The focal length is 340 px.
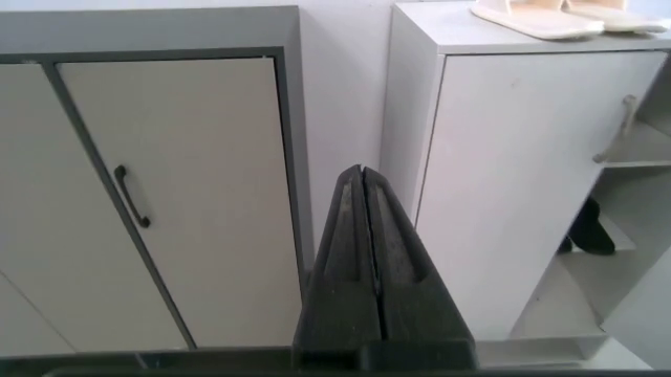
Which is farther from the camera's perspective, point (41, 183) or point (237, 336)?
point (237, 336)

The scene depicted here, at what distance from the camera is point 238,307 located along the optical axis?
0.662 m

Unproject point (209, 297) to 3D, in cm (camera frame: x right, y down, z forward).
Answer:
(-22.5, 19.7, 64.2)

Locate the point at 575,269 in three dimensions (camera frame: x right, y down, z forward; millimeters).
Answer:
(609, 199, 870)

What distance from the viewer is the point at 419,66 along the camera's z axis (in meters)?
0.438

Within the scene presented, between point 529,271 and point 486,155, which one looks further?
point 529,271

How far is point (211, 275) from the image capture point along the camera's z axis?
60.4cm

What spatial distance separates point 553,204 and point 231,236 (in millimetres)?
482

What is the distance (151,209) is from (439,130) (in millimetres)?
414

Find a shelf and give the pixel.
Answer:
(640, 157)

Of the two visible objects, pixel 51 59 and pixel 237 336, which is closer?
pixel 51 59

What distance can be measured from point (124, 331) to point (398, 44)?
76.3cm

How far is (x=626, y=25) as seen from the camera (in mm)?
387

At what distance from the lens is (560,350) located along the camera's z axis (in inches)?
32.96

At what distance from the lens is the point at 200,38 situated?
40.8cm

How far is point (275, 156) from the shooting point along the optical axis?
0.448m

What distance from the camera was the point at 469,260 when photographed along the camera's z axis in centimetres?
58.3

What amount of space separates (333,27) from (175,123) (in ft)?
1.130
